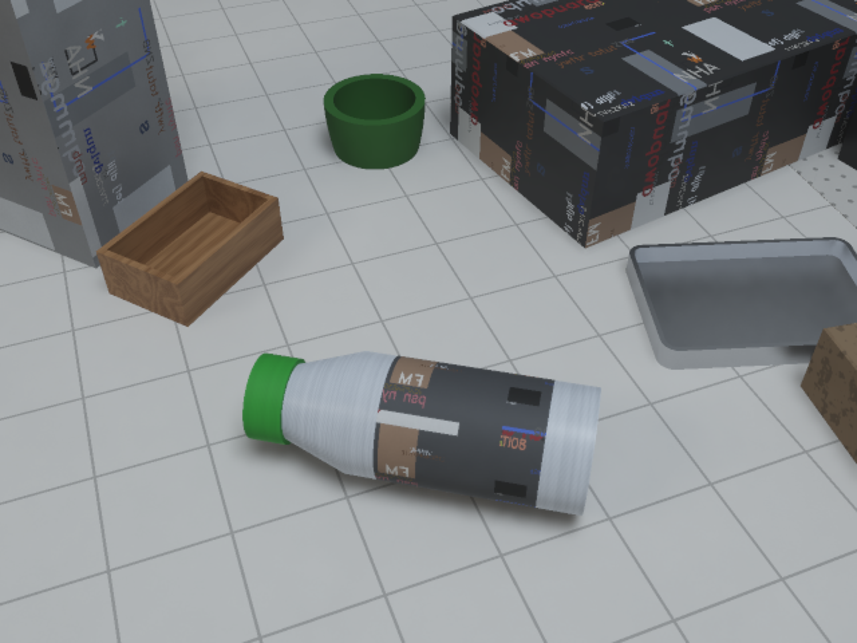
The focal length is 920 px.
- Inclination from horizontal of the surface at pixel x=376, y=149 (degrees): 83°
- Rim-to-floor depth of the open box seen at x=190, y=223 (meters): 0.020 m
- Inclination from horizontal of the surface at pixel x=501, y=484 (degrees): 85°
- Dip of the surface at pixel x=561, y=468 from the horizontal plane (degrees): 58°
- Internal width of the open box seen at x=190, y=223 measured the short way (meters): 0.037 m
